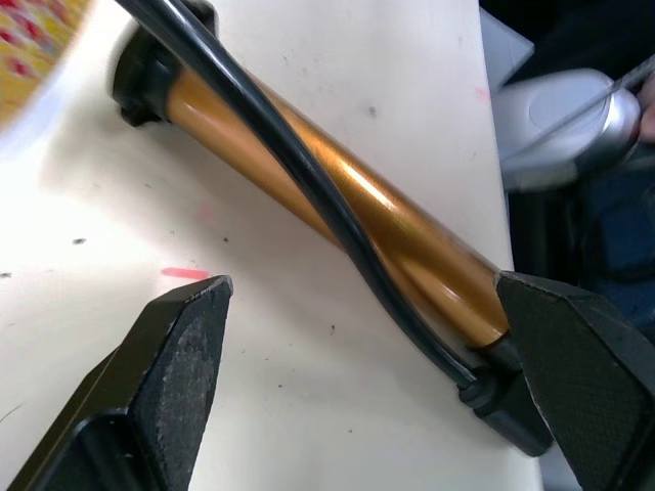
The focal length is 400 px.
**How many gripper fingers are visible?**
Two

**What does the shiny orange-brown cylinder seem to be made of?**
Metal

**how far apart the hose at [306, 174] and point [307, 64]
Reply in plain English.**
It's about 9.4 cm.

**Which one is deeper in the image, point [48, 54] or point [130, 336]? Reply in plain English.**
I think point [48, 54].

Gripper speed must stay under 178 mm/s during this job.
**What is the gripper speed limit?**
178 mm/s

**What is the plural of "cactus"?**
Cacti (or cactuses)

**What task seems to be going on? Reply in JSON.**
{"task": "grasping a copper-coloured tube with a black hose, likely a hand pump, on a white table"}

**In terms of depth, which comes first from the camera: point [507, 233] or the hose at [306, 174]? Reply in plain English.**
Should be the hose at [306, 174].

